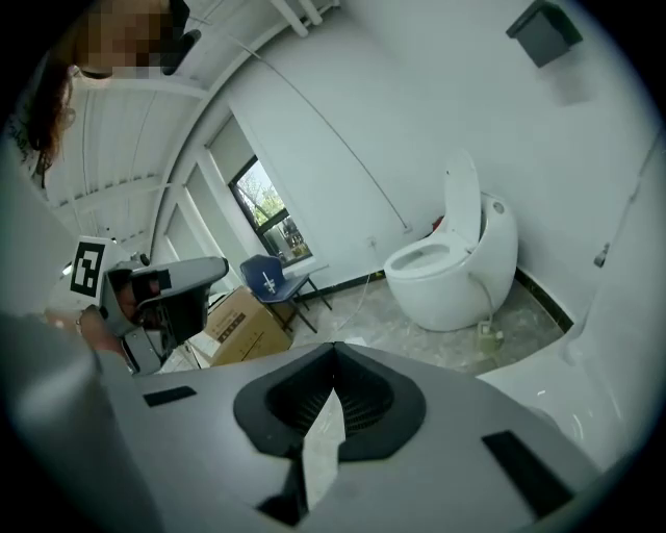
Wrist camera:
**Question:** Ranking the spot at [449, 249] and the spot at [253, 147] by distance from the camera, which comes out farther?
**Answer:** spot at [253, 147]

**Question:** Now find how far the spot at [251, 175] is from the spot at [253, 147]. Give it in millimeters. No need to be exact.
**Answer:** 497

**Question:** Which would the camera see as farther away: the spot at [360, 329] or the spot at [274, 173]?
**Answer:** spot at [274, 173]

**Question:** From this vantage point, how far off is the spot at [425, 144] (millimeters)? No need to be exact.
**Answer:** 916

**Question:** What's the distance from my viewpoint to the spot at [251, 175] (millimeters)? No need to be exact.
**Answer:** 1713

